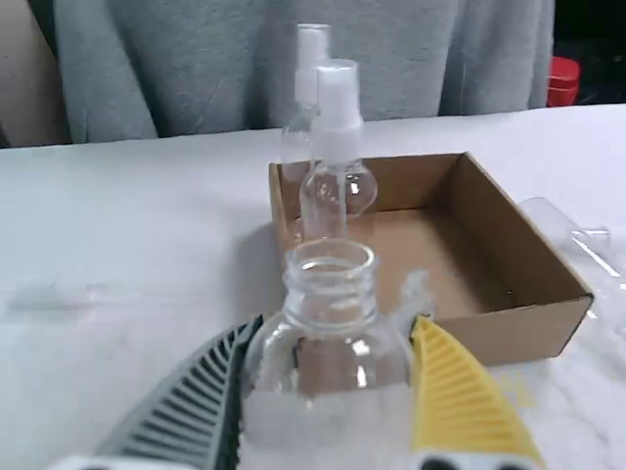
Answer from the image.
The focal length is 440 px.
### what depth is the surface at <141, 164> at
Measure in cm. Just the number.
45.9

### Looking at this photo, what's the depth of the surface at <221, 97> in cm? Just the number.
49.9

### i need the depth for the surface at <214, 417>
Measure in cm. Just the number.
10.6

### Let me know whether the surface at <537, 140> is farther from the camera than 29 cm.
yep

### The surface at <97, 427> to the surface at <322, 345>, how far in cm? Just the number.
17.4

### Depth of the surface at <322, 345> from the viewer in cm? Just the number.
13.1

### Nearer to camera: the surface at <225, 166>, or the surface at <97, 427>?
surface at <97, 427>

